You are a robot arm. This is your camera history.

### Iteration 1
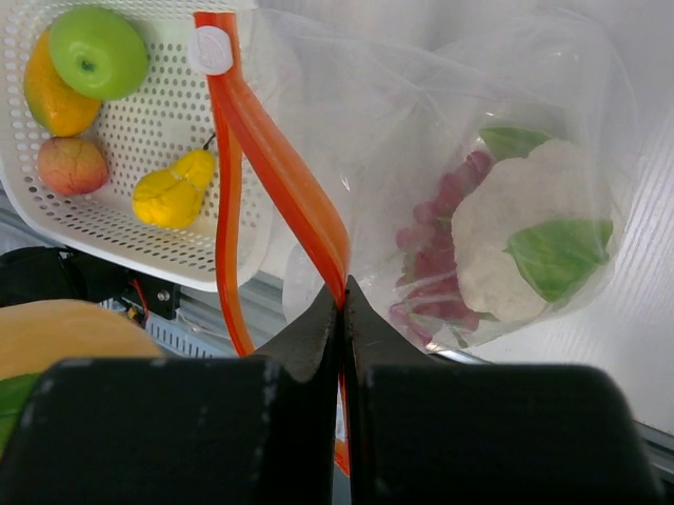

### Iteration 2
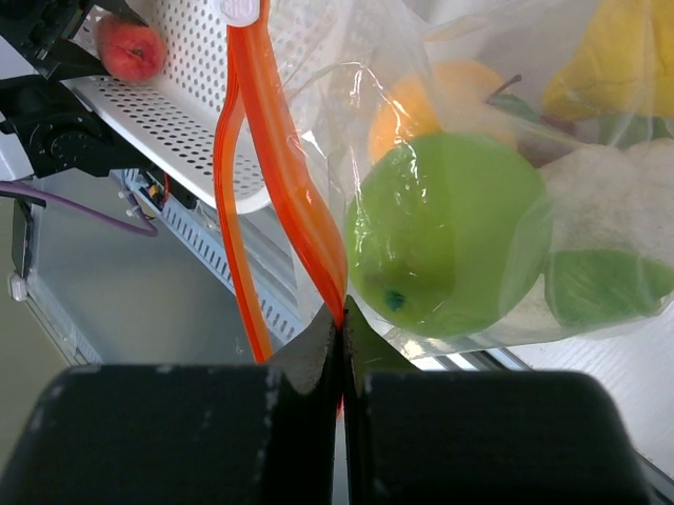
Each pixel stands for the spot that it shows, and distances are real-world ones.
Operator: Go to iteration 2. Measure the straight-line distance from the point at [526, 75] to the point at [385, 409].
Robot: 30.9 cm or so.

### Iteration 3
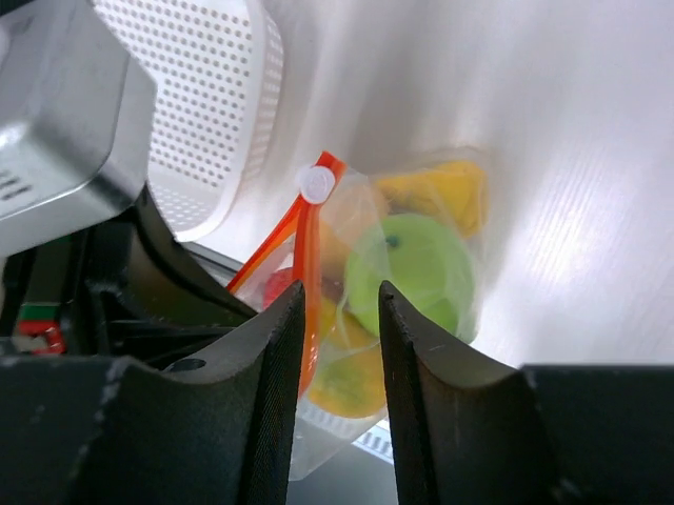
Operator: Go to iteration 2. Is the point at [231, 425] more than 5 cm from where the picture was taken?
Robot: no

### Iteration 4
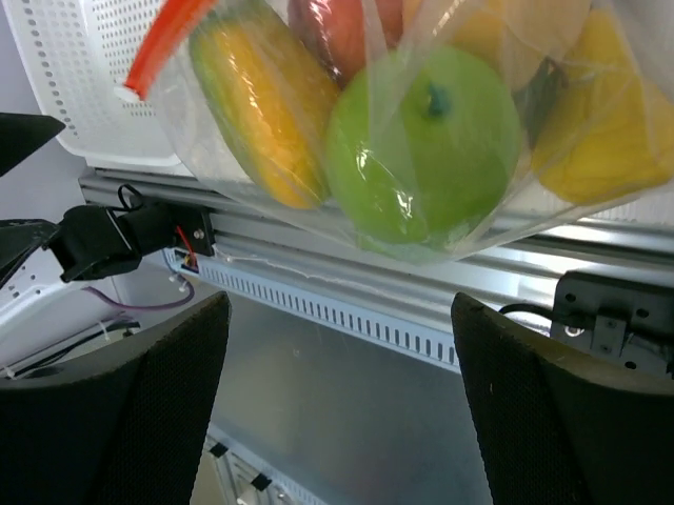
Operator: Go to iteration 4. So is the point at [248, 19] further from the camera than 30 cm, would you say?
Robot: no
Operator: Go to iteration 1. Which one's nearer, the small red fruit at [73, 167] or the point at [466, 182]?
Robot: The point at [466, 182], I think.
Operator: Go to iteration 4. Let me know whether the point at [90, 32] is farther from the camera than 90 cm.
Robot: no
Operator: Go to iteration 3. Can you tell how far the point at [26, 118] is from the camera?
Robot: That's 7.5 cm.
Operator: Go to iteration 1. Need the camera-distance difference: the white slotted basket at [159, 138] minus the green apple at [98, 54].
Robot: The gap is 6.9 cm.
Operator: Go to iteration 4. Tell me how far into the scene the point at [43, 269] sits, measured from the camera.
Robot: I'd say 49.1 cm.
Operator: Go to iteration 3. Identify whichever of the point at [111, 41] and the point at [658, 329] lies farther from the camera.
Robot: The point at [658, 329] is the farther one.
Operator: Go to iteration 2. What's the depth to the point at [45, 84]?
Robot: 36.9 cm or so.
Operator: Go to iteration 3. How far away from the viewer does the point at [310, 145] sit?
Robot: Its depth is about 40.0 cm.
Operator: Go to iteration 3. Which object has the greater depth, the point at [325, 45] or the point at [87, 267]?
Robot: My answer is the point at [325, 45].
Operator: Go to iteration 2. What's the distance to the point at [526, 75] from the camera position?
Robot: Maybe 27.7 cm.
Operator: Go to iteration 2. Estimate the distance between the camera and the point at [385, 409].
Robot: Looks like 3.7 cm.
